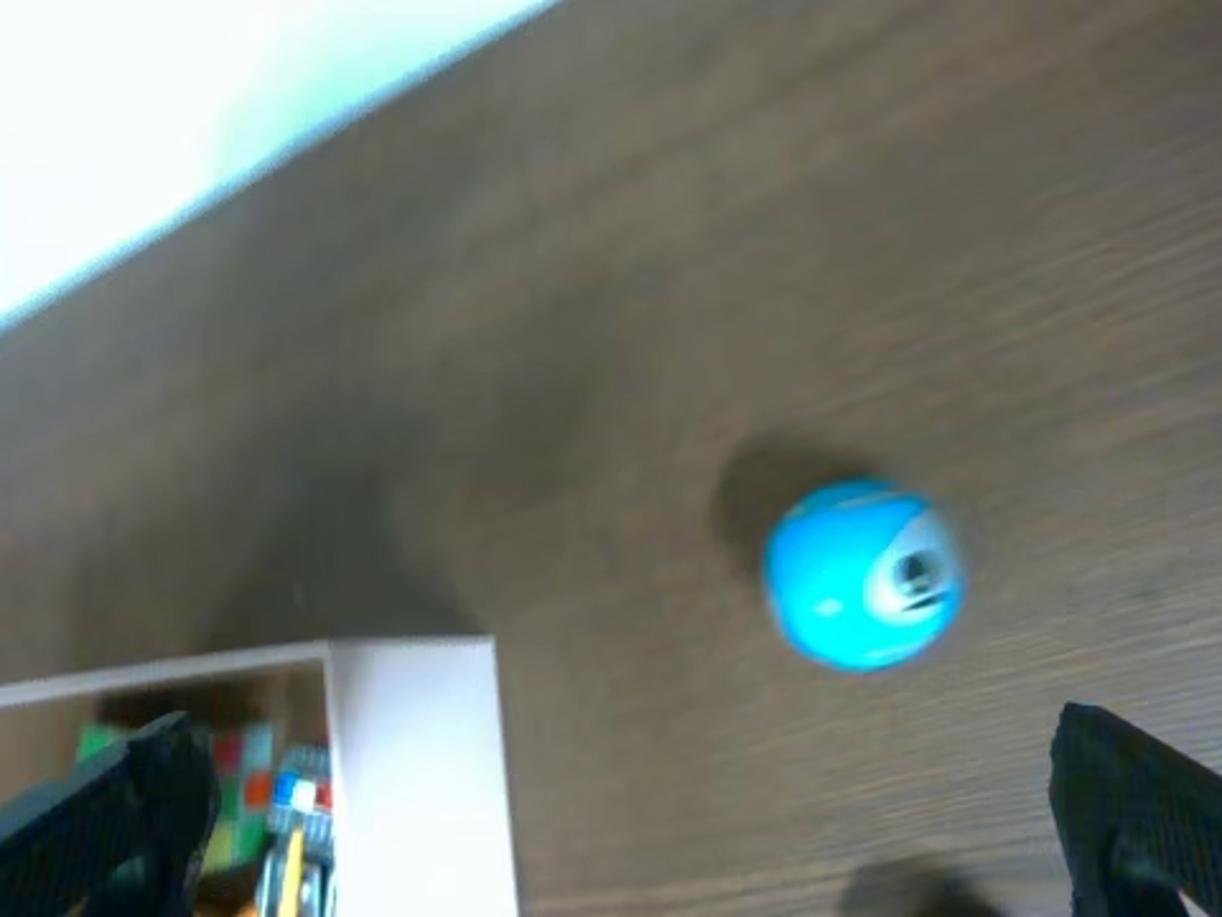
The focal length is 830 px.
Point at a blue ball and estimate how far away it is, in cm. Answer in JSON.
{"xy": [864, 564], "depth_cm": 24.3}
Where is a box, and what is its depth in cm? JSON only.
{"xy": [390, 701], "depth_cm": 27.3}
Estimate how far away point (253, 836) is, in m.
0.289
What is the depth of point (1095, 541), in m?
0.271
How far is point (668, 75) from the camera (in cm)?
37.0
